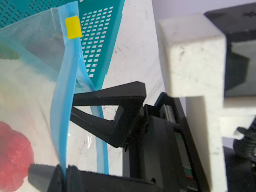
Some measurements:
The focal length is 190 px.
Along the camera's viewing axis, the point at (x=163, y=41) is 0.09 m out.
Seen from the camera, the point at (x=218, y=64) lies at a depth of 0.09 m.
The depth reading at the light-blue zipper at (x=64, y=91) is 0.10 m.
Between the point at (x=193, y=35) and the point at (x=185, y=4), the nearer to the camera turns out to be the point at (x=193, y=35).
